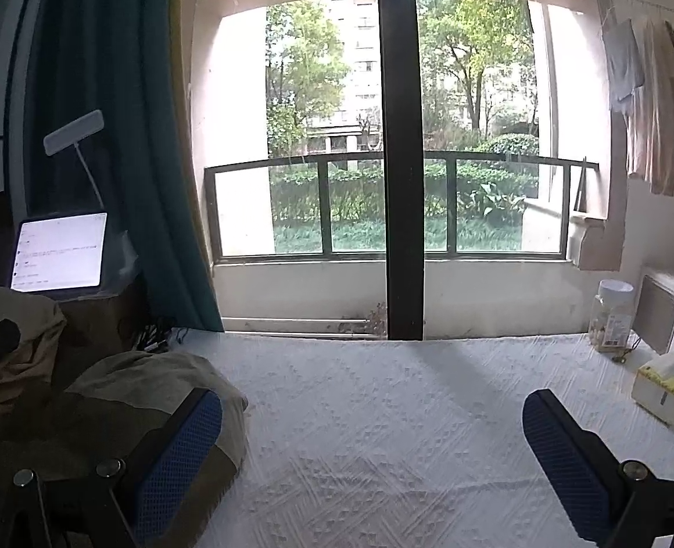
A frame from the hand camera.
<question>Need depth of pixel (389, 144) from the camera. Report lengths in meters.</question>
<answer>It's 0.59m away.</answer>
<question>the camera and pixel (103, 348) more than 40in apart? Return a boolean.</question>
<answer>false</answer>
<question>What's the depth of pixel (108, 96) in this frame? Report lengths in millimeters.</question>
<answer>Roughly 517mm from the viewpoint.</answer>
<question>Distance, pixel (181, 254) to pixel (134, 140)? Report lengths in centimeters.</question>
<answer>I'd say 23cm.</answer>
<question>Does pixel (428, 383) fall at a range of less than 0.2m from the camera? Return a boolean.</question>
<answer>false</answer>
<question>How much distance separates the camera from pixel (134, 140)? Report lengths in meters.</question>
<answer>Its depth is about 0.52m.</answer>
